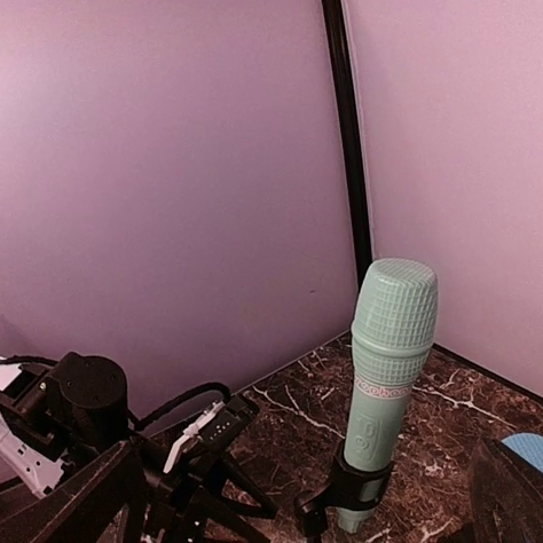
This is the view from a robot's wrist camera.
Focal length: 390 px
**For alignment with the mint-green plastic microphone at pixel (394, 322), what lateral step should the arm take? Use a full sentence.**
The side offset from the fingertips to the mint-green plastic microphone works out to 4.3 centimeters to the right.

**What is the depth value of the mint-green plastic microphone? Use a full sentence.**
The distance from the camera to the mint-green plastic microphone is 19.0 centimeters.

